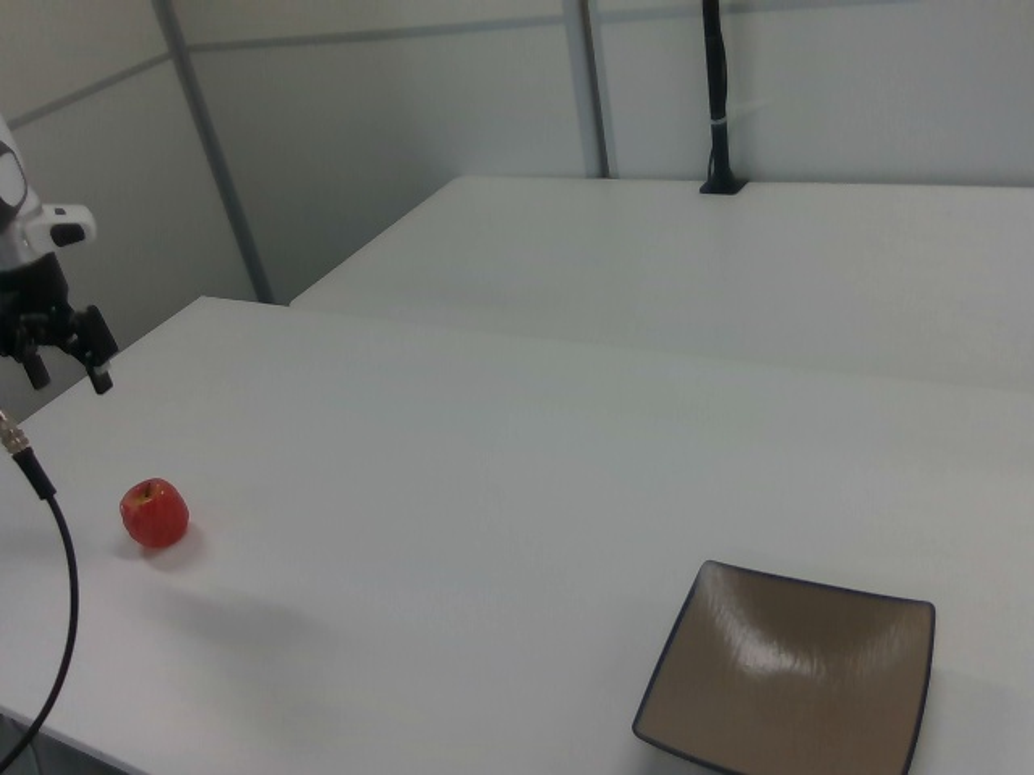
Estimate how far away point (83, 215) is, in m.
1.051
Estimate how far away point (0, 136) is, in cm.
97.8
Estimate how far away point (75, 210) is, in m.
1.061
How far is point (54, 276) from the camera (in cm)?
105.9
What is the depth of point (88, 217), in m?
1.052
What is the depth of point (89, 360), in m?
1.089
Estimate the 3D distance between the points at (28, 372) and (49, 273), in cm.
14.9
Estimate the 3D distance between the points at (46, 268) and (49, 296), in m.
0.030
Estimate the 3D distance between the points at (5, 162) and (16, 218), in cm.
8.3
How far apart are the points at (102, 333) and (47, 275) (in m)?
0.082
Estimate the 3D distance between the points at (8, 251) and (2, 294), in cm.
5.6
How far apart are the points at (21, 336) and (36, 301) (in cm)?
7.3
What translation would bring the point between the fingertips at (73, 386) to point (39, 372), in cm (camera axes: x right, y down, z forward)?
-4.3, -1.7, 0.6
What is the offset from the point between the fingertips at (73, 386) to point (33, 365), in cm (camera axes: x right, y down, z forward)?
-4.6, -2.4, -0.3
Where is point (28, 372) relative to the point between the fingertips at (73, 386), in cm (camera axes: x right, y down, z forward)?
-5.0, -1.7, -0.5
